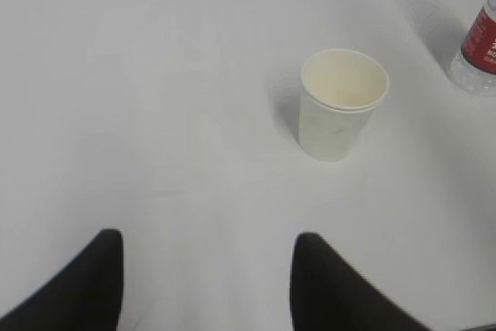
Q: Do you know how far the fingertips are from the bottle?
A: ~44.4 cm
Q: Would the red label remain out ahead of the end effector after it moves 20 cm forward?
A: Yes
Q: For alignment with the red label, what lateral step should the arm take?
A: 26.0 cm right
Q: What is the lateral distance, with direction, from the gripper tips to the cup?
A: 12.0 cm right
